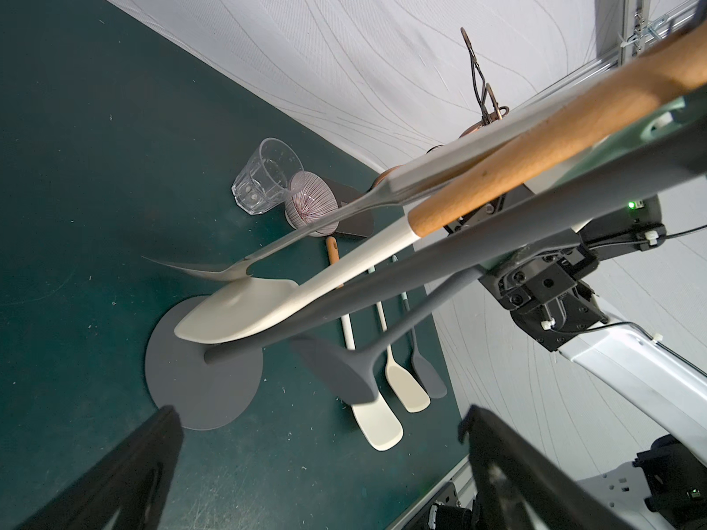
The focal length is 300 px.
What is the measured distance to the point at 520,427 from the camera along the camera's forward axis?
76.4 cm

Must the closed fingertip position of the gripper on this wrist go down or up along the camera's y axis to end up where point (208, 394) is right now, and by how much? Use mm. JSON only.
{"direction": "down", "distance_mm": 87}

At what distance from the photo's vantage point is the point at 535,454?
79 mm

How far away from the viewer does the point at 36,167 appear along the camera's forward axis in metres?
0.254

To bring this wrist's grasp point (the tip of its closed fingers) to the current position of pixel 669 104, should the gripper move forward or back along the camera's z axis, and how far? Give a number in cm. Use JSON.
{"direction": "forward", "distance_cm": 2.0}

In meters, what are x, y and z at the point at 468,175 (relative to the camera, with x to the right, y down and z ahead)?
(0.054, -0.041, 0.148)

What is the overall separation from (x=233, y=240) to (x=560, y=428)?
2.596ft

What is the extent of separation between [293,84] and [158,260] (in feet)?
1.424

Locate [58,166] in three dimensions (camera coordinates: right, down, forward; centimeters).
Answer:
(-29.9, -9.3, 26.8)

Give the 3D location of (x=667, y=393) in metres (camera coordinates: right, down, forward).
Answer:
(0.279, 0.108, 0.301)

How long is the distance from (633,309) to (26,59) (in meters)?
1.033

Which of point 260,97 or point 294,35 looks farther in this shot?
point 260,97

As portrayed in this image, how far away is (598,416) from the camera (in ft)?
2.245

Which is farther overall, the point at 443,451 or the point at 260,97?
the point at 443,451

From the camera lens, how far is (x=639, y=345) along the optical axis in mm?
291

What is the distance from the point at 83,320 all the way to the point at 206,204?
19.6cm

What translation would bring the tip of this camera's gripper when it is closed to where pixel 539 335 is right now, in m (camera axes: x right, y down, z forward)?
(0.158, 0.006, 0.162)

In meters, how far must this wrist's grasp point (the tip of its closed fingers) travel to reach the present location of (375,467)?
0.473

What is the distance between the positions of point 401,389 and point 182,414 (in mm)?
388

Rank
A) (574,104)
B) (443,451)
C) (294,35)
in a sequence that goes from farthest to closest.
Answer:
(443,451) → (294,35) → (574,104)

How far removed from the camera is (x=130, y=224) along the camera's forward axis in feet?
1.007

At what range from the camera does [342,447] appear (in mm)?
449

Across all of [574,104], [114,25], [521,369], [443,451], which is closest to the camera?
[574,104]

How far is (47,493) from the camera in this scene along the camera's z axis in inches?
8.12

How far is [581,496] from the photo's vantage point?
68 millimetres

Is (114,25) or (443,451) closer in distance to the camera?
(114,25)

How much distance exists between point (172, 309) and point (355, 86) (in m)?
0.547
